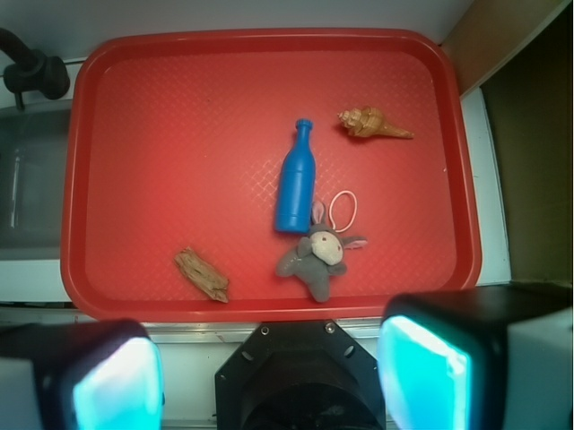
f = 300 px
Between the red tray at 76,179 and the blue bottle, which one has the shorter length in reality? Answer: blue bottle
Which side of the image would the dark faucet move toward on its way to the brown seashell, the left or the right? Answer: right
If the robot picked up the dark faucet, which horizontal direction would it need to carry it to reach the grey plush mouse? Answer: right
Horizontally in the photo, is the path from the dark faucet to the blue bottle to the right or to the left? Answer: right
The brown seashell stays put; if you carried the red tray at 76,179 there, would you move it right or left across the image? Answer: right
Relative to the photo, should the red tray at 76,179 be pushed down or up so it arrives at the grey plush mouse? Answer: down
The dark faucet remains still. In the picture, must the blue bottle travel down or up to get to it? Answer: up
